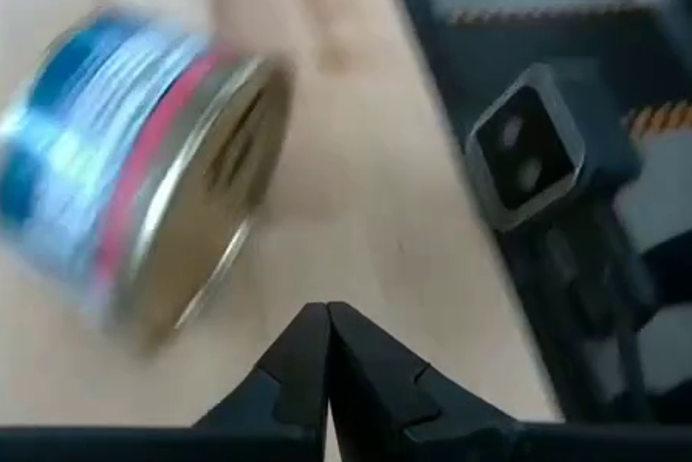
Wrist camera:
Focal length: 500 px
end effector tip to the tin at pixel (143, 174) distance ... 2.0 inches
